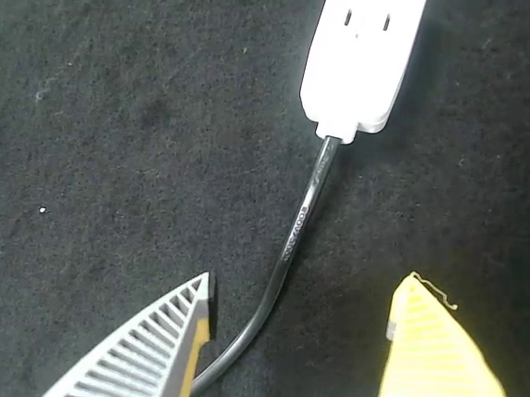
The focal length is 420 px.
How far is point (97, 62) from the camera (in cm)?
17.9
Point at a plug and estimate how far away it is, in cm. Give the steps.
Pixel: (364, 37)
Opposite edges: (309, 50), (403, 77)
Apparent span = √((403 - 309)² + (77 - 50)²) = 98 px
Physical span ≈ 3.0 cm
Depth = focal length × physical span / apparent span = 420 × 3.0 / 98 = 12.9 cm
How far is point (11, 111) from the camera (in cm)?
18.7
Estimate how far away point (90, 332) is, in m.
0.16
